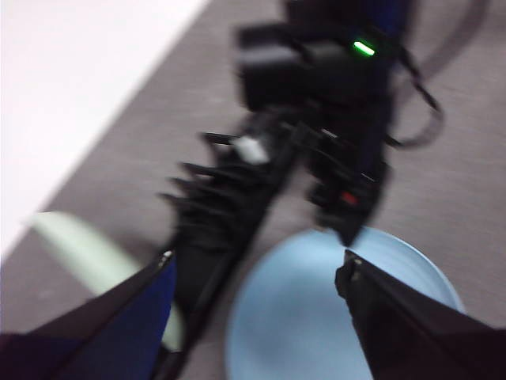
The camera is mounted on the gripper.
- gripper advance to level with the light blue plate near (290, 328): 18.1 cm.
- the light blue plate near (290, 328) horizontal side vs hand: Right.
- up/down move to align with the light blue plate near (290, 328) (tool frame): Down: 19.0 cm.
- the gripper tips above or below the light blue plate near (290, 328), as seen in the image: Above.
